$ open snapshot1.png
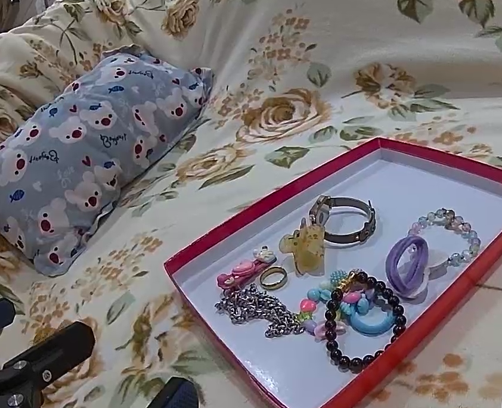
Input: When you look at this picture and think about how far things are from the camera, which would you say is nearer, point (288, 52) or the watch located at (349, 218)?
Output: the watch located at (349, 218)
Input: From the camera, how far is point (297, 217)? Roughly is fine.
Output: 369 mm
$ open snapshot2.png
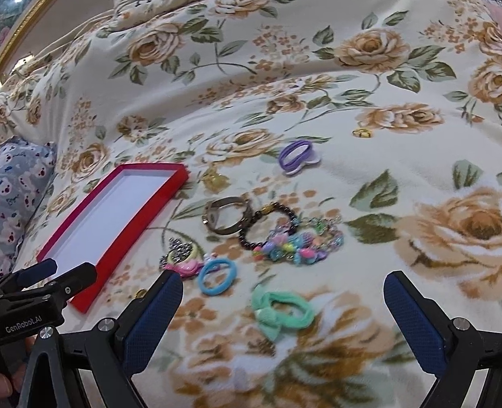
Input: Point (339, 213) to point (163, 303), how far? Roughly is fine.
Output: 195 mm
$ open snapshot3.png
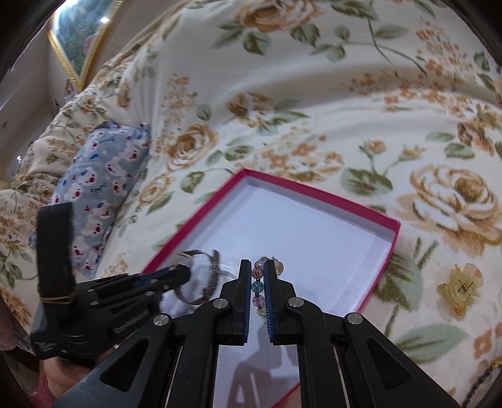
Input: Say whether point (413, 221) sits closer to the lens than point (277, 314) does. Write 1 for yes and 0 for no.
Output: 0
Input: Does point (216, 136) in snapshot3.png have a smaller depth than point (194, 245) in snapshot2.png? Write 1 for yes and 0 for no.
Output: 0
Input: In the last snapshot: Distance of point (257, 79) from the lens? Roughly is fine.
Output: 322 mm
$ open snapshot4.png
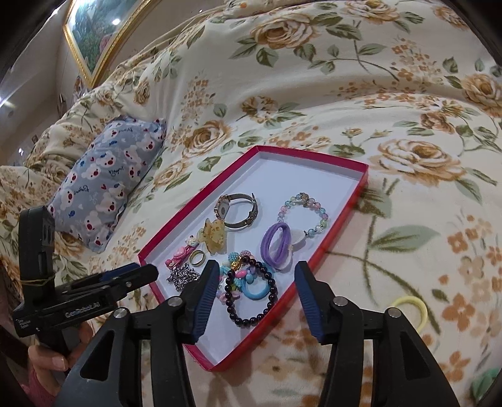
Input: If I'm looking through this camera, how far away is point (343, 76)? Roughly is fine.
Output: 336 mm
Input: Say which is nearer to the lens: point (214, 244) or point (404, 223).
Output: point (404, 223)
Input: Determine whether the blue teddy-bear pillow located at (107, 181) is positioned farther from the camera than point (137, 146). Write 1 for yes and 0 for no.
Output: 0
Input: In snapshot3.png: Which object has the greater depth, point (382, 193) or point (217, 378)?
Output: point (382, 193)
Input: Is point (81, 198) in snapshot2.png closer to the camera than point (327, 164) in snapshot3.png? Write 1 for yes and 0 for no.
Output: 0
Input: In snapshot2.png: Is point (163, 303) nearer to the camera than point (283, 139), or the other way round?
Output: point (163, 303)
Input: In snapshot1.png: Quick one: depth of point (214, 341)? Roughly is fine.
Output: 265 mm
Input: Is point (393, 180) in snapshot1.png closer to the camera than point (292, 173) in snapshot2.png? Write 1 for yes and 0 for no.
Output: 0
